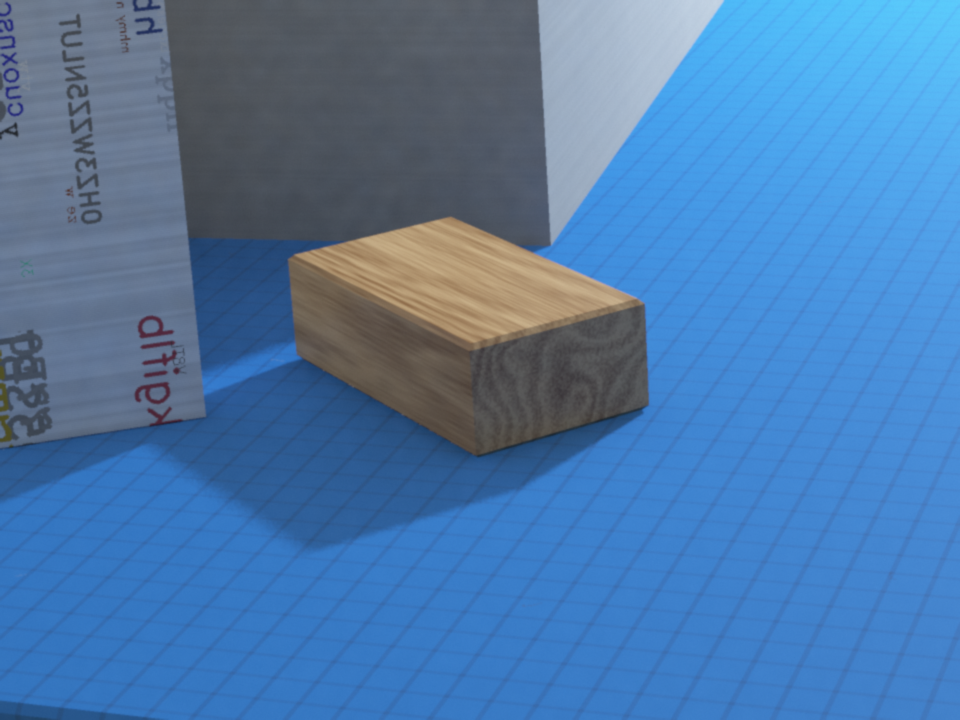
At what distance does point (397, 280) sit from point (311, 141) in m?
0.145

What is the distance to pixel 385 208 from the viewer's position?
91.8 cm

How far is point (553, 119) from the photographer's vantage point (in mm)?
906

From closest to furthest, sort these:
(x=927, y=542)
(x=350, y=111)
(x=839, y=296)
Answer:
(x=927, y=542), (x=839, y=296), (x=350, y=111)

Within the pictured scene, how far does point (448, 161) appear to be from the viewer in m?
0.907

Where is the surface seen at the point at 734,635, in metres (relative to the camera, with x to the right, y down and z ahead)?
(0.058, 0.063, 0.635)

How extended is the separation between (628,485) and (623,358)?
0.167ft

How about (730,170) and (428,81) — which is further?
(730,170)

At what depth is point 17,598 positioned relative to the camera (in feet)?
2.220

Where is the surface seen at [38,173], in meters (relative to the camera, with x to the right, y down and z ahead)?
(-0.118, -0.050, 0.746)

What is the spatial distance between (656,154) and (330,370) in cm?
23.5

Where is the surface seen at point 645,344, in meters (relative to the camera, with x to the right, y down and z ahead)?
(0.045, -0.004, 0.761)

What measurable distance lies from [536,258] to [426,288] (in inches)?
1.47

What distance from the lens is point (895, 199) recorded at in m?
0.933

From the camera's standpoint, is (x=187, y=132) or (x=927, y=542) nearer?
(x=927, y=542)

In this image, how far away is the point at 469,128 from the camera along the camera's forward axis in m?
0.901

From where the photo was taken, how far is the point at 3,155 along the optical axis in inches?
29.20

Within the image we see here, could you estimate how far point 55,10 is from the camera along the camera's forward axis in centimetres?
73.3

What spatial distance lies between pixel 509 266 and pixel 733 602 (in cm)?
16.9

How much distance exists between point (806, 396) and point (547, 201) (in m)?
0.161

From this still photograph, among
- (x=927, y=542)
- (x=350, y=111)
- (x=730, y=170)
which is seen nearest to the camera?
(x=927, y=542)

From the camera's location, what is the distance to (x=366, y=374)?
30.93 inches
